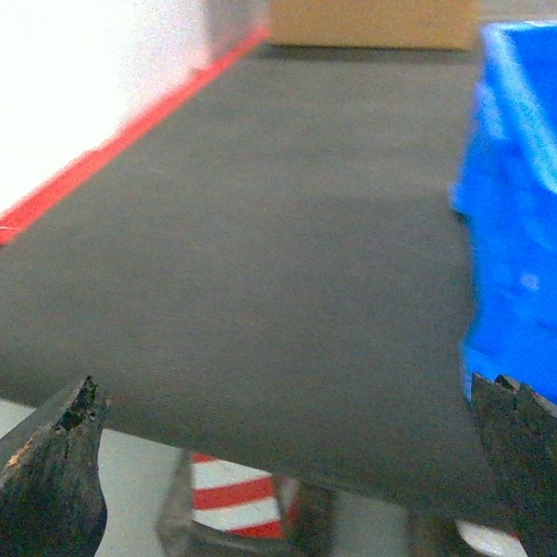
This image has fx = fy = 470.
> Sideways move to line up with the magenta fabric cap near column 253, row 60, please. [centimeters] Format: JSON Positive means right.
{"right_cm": null}
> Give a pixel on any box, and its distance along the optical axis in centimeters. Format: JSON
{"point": [540, 209], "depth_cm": 22.3}
